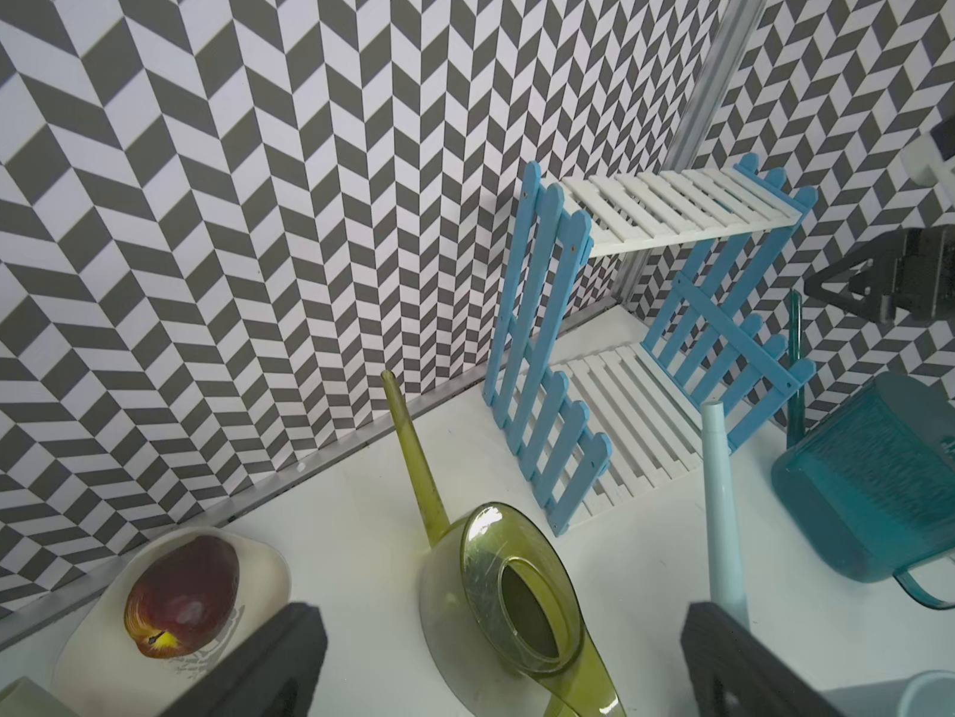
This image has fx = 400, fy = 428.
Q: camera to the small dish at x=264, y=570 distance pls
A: From where the picture was taken, the small dish at x=264, y=570 is about 0.386 metres away.
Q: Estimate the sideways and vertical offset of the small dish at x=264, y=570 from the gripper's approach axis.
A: The alignment correction needed for the small dish at x=264, y=570 in the gripper frame is 0.198 metres to the left and 0.246 metres down.
